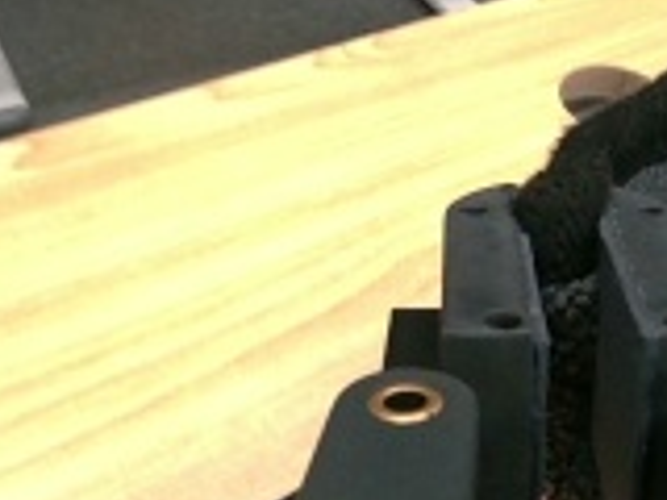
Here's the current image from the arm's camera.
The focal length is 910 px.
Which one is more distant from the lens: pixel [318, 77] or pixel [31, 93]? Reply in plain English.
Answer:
Pixel [31, 93] is more distant.
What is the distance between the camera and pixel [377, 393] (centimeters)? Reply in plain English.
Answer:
The depth is 7.3 centimeters.
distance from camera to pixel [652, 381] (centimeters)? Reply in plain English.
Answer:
7.5 centimeters, roughly.
